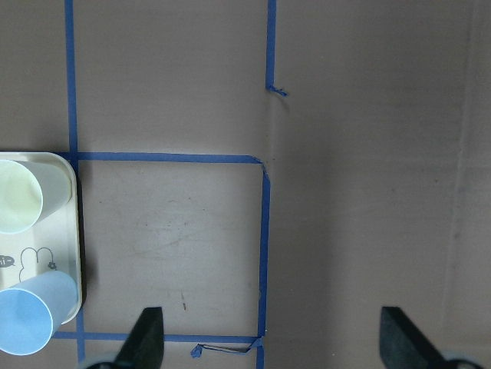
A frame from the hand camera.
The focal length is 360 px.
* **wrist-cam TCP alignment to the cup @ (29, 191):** 29.0 cm to the left, 1.7 cm up.
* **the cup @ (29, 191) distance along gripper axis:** 29.0 cm.
